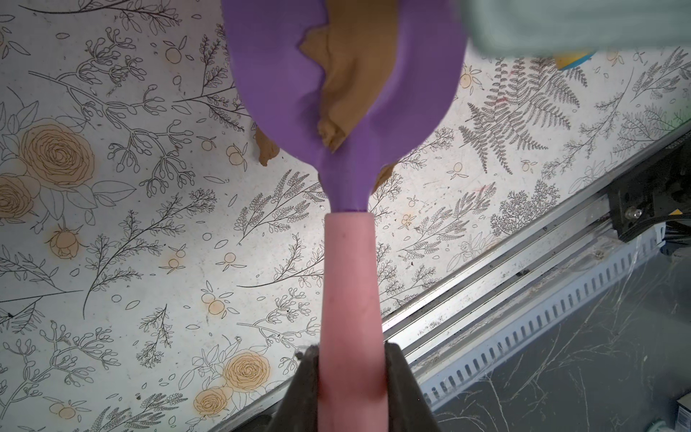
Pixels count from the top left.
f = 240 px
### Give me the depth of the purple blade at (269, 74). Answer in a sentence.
The depth is 7.1 centimeters.

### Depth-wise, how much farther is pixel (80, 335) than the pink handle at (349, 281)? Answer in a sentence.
My estimate is 10.8 centimeters.

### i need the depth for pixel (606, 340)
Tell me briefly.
Close to 31.9 centimeters.

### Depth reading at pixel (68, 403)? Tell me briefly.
19.3 centimeters.

